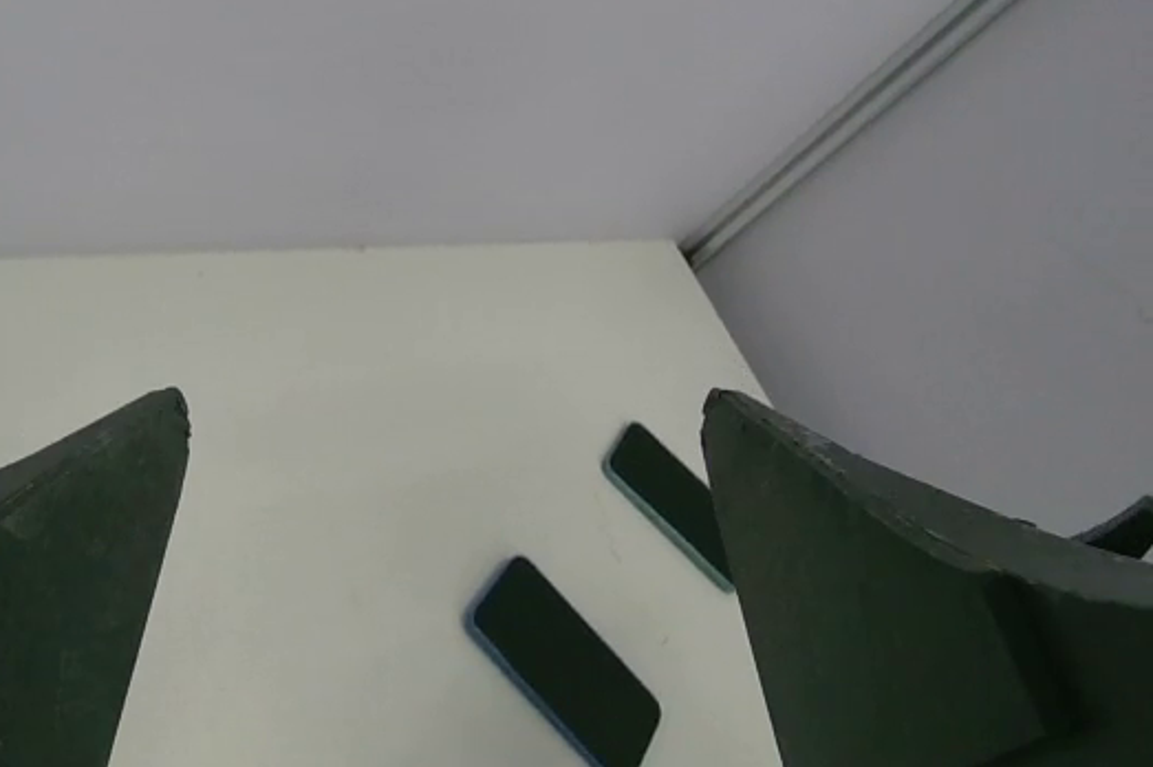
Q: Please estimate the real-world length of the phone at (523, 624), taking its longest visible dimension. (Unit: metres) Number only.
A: 0.145
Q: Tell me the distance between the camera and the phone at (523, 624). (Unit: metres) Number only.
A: 0.559
